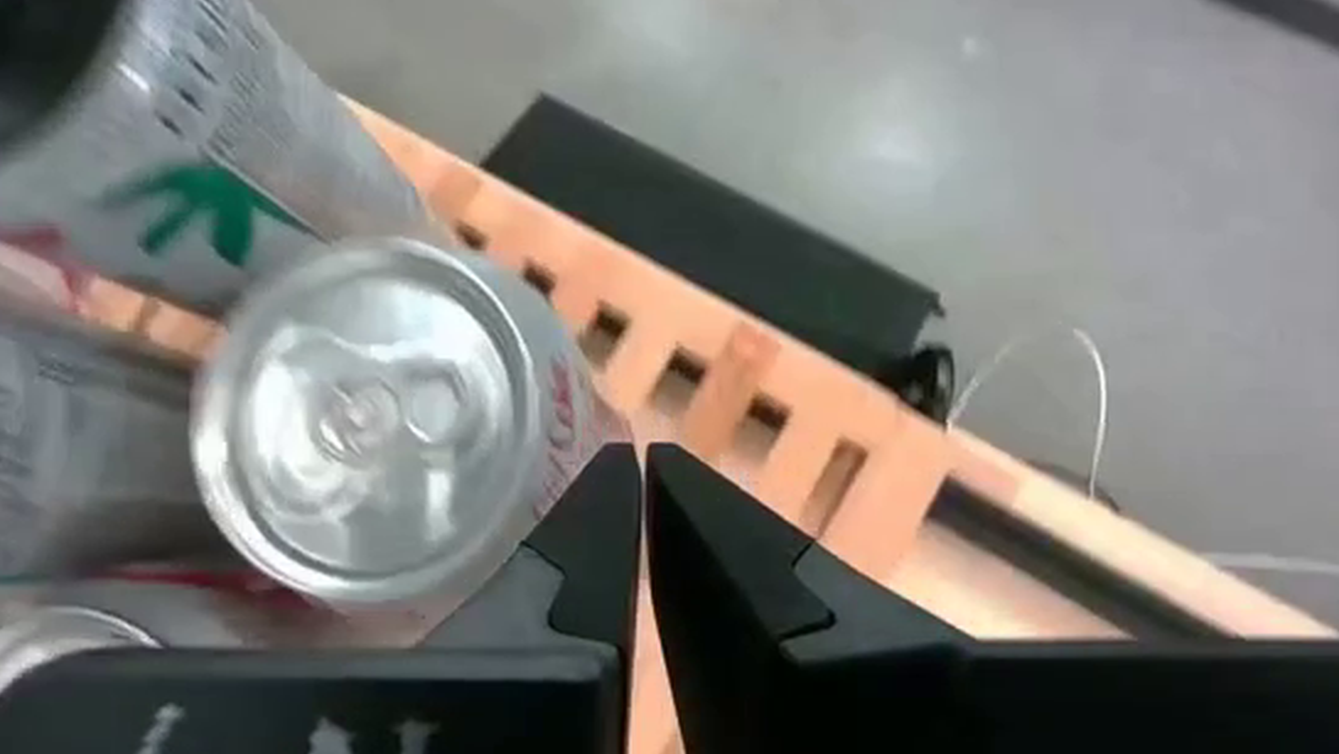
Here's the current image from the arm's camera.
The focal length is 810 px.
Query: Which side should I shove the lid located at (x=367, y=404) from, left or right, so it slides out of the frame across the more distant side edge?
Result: Left
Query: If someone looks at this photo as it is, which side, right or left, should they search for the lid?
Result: Left
